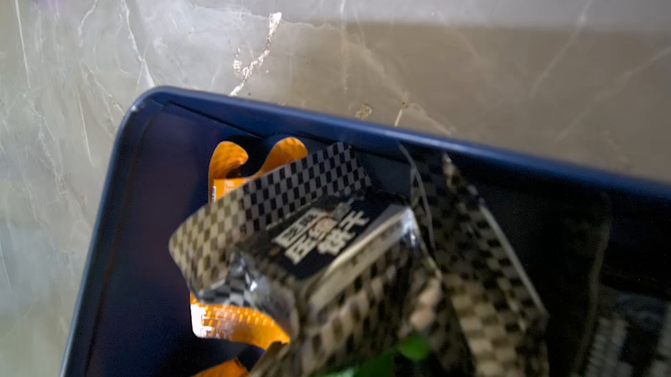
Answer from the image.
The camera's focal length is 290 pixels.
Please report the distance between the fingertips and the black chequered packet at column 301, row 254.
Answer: I estimate 1.8 inches.
